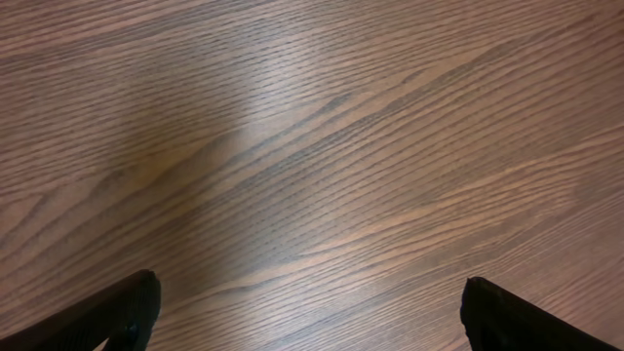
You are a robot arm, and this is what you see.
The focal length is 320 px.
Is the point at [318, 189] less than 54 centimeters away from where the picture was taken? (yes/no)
Yes

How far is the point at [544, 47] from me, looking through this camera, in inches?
11.8 inches

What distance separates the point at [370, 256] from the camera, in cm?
30.1 centimeters

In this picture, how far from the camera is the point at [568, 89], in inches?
12.4 inches

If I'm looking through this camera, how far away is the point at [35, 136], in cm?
22.1 centimeters

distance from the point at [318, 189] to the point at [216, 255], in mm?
103 millimeters

